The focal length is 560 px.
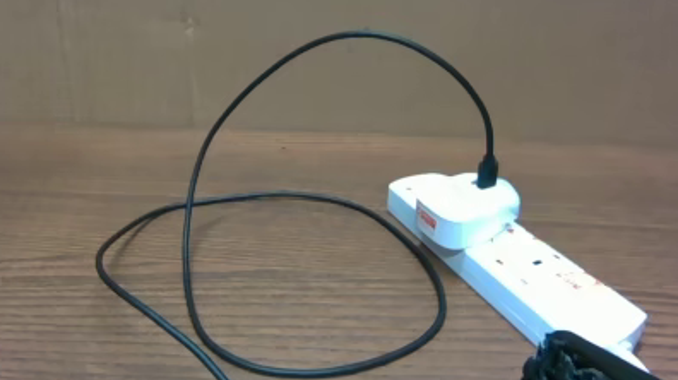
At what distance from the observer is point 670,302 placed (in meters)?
0.406

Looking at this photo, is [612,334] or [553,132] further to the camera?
[553,132]

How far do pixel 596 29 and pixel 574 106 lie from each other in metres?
0.083

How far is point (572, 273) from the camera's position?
0.383 m

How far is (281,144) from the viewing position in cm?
60.1

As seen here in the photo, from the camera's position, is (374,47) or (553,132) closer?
(374,47)

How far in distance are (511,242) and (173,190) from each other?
291mm

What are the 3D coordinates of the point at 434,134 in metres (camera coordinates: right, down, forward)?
(0.104, -0.063, 0.637)

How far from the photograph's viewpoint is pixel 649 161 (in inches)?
23.53

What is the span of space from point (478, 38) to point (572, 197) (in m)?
0.186

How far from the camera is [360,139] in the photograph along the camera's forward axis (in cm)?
61.7

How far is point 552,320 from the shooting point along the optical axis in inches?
13.69

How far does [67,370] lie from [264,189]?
9.50 inches

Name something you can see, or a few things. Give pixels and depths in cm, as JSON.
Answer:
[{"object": "charger", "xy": [365, 36], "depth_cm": 54.6}]

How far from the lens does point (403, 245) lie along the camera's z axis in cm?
44.7

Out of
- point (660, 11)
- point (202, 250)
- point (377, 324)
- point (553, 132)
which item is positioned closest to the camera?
point (377, 324)

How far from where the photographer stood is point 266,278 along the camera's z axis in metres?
0.403

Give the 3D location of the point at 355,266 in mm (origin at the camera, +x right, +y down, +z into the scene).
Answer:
(10, 56, 421)
